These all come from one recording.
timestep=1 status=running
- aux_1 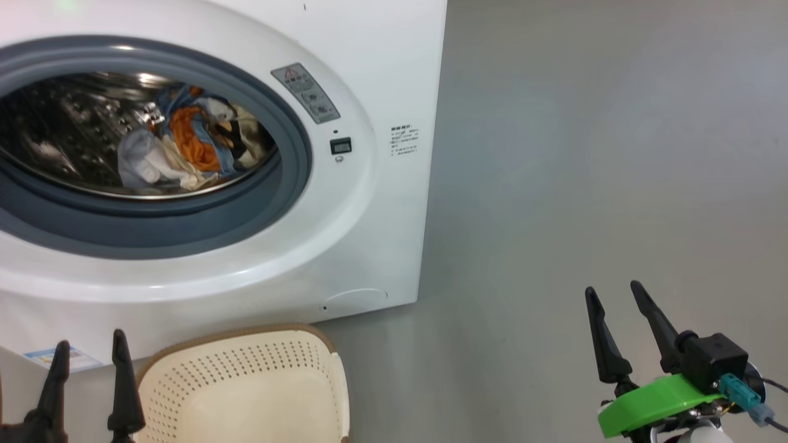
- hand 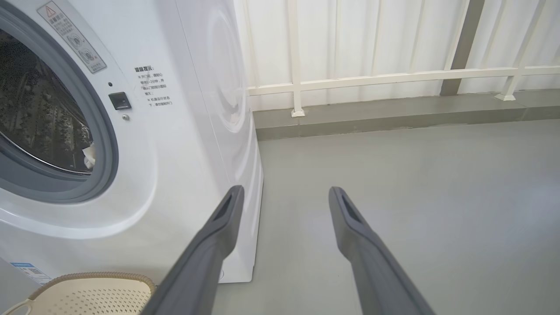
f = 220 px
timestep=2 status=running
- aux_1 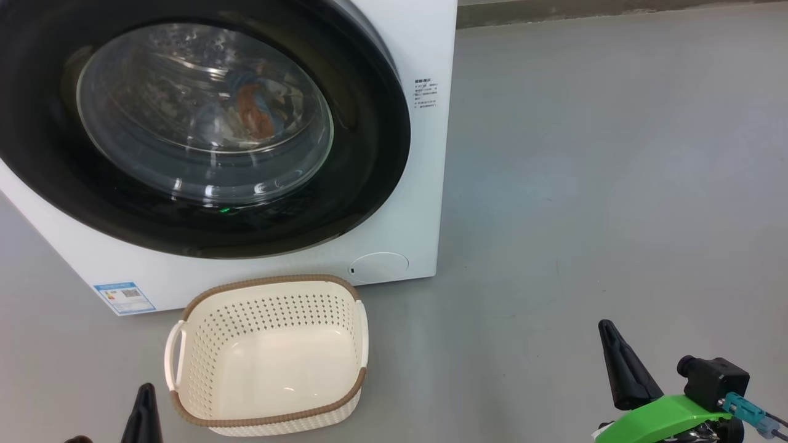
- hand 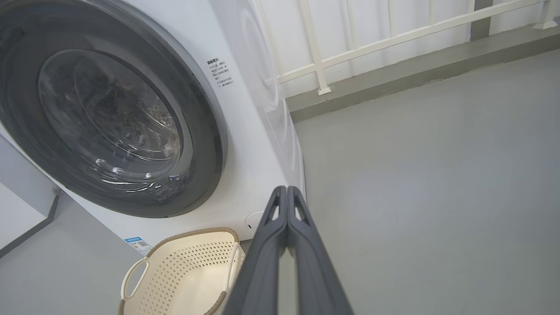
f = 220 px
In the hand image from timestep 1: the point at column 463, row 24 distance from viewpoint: 90.7 centimeters
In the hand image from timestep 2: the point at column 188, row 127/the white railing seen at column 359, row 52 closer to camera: the point at column 188, row 127
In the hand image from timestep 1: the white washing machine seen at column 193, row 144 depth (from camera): 28.5 centimeters
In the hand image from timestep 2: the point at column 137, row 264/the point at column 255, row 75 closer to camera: the point at column 255, row 75
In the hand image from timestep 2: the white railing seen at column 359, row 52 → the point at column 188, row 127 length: 98.2 centimeters
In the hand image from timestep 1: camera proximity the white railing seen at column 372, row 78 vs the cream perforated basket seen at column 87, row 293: the cream perforated basket
